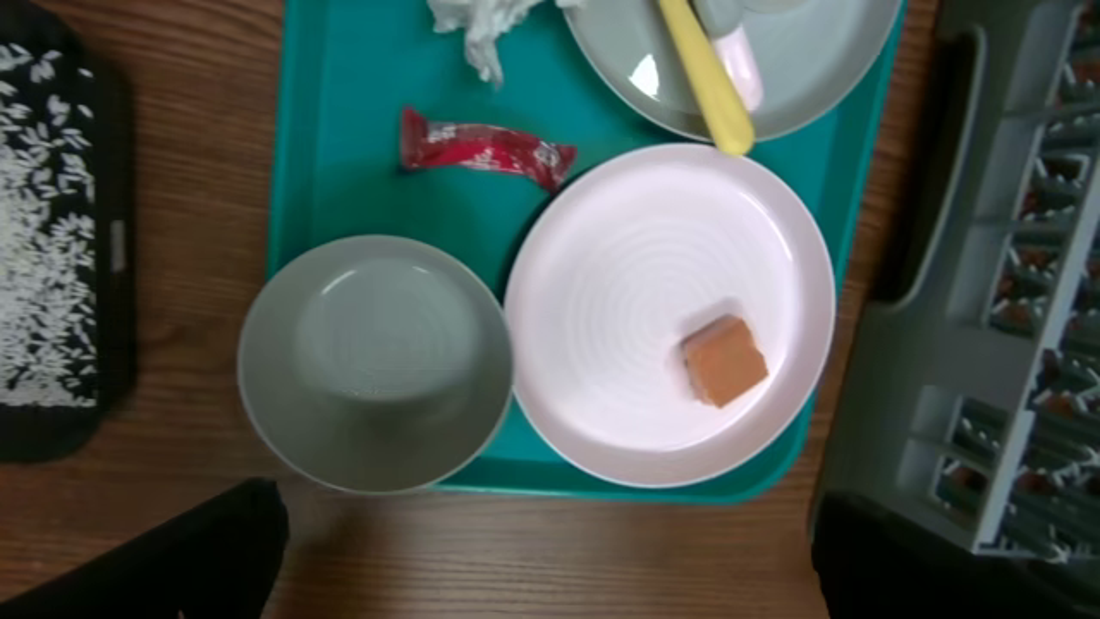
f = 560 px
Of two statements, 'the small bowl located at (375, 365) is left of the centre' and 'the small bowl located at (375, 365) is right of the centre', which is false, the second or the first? The second
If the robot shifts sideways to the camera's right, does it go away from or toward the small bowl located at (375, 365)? Away from
